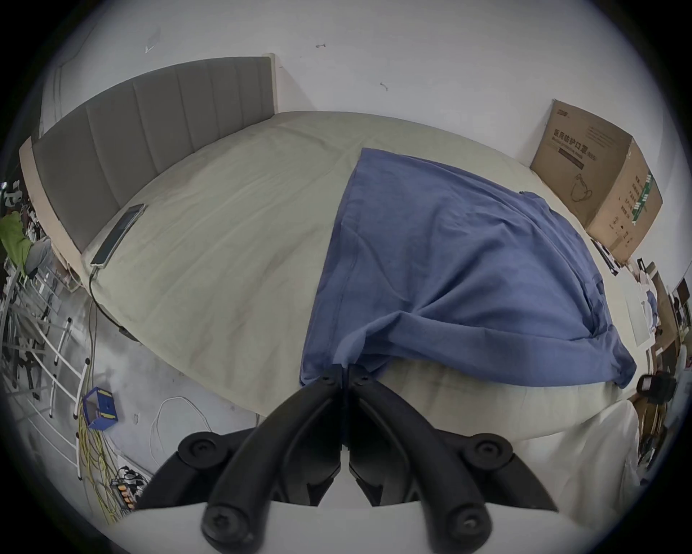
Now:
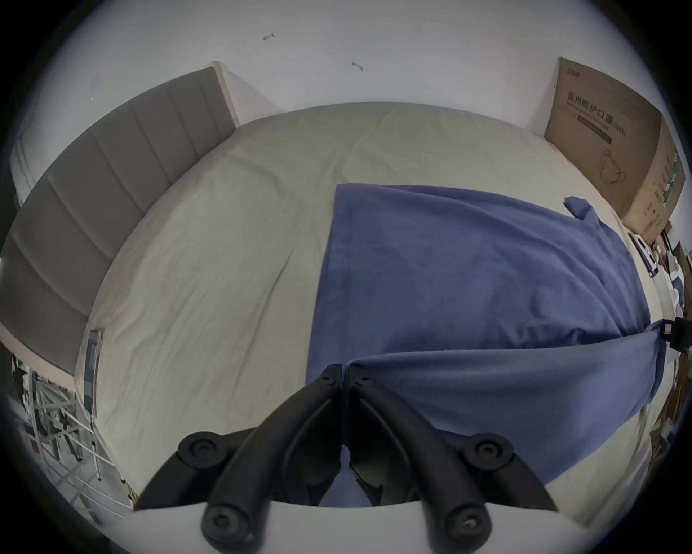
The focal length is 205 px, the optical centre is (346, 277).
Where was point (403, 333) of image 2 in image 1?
[394, 194]
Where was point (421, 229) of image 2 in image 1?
[407, 170]
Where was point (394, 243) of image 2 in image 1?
[392, 171]
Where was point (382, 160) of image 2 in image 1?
[390, 145]
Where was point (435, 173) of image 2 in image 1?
[422, 156]
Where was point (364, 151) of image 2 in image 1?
[379, 140]
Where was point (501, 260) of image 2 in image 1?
[453, 189]
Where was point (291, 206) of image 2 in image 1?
[332, 153]
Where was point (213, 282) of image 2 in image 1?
[279, 173]
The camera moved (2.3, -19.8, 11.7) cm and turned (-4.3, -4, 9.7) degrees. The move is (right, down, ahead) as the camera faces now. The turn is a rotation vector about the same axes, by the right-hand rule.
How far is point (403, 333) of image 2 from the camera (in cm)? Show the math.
In image 1: (394, 194)
Lens distortion: too large to triangulate
Depth ≈ 14.9 cm
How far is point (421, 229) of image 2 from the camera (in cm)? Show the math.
In image 1: (407, 170)
Lens distortion: too large to triangulate
Depth ≈ 20.3 cm
